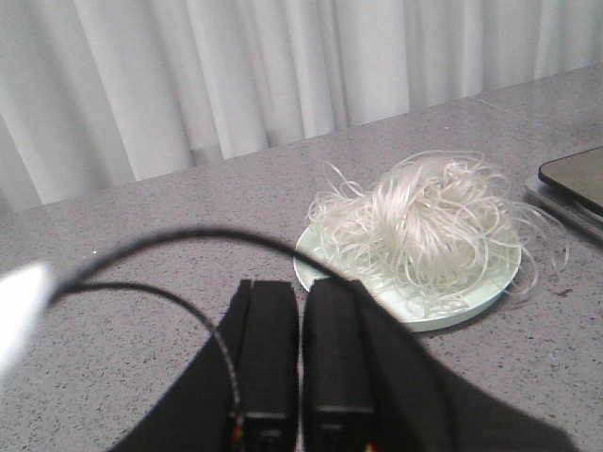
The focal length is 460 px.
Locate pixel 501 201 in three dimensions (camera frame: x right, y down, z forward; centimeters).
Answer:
(15.3, -0.3, 35.7)

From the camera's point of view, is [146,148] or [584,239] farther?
[146,148]

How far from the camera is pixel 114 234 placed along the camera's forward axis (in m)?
0.559

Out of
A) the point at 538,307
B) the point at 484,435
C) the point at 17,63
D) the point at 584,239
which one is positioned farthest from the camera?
the point at 17,63

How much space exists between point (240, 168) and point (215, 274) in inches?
10.05

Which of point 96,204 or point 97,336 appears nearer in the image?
point 97,336

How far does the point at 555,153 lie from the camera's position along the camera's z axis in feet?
1.800

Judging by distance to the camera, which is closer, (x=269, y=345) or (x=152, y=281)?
(x=269, y=345)

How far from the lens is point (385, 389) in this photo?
0.075m

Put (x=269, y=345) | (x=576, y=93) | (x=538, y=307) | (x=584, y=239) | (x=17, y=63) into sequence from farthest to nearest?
(x=576, y=93), (x=17, y=63), (x=584, y=239), (x=538, y=307), (x=269, y=345)

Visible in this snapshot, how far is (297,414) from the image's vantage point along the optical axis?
0.243ft

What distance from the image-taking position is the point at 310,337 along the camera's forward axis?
0.308ft

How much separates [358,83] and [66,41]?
413 mm

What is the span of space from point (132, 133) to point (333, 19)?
33.5 cm

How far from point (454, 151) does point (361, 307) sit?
54.5 cm

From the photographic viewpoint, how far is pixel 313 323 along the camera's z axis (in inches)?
3.83

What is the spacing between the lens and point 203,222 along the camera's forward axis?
54.6cm

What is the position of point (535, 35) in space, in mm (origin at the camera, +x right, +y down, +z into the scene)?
(371, -270, 742)

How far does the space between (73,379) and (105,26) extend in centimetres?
43.7

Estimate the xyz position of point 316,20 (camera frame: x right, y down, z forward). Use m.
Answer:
(0.019, -0.261, 0.656)

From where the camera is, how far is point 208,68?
641 millimetres

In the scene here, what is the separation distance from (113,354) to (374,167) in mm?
375

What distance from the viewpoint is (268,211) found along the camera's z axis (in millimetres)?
543
